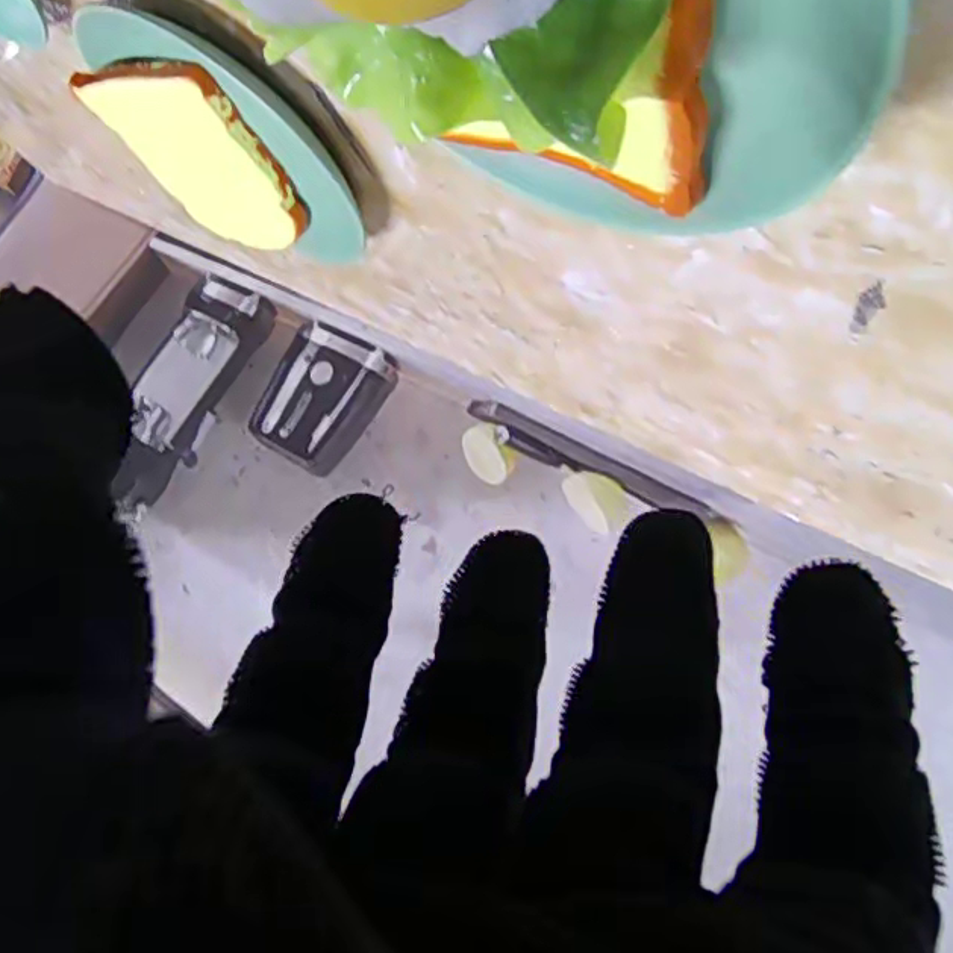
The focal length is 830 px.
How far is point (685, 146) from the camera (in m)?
0.213
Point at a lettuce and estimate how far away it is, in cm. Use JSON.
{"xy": [546, 84], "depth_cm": 18.9}
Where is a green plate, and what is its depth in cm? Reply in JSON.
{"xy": [121, 35], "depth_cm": 38.9}
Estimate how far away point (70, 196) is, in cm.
89.2
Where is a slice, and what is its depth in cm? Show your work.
Position in the image: (155, 99)
Endpoints: (121, 62), (292, 241)
Size in the image = sqrt((292 - 121)**2 + (241 - 62)**2) = 248 px
Actual size ~ 12.8 cm
Depth = focal length * actual size / size in the image = 830 * 12.8 / 248 = 42.8 cm
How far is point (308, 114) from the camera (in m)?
0.381
